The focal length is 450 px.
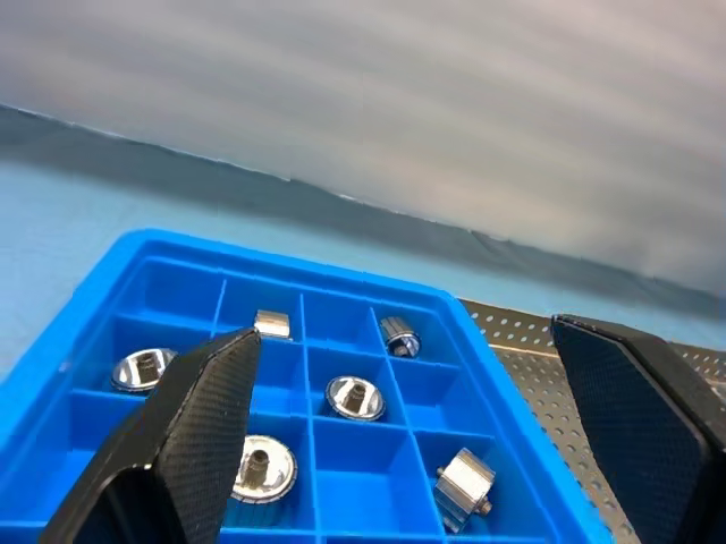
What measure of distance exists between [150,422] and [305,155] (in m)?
0.564

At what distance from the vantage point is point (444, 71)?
21.85 inches

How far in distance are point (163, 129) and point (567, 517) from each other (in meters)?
0.575

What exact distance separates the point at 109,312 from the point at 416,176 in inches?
19.22

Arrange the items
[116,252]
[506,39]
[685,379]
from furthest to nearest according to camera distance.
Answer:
[506,39], [116,252], [685,379]

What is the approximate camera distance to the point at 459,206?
2.182ft

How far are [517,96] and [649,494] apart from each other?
599mm

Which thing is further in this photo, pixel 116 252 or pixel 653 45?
pixel 653 45

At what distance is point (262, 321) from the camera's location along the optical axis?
264 mm

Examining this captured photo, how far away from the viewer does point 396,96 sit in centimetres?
56.6

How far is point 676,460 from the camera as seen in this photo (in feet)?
0.210

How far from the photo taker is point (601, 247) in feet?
2.402

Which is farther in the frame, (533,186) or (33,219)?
(533,186)

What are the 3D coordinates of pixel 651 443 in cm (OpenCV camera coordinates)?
(4.5, 2.6, 6.9)

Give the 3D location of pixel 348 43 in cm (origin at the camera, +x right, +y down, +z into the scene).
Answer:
(-1.7, -27.6, 52.6)

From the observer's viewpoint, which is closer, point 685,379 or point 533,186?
point 685,379

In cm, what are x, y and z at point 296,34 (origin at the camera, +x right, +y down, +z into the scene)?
(-7.8, -28.1, 51.5)

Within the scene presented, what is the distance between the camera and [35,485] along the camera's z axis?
15.6 centimetres

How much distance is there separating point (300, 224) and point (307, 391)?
1.031ft

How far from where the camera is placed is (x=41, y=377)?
0.534 feet

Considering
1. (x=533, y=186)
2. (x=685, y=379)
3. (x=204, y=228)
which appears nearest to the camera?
(x=685, y=379)

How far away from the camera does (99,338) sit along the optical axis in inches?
7.98

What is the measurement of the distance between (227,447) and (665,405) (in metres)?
0.073
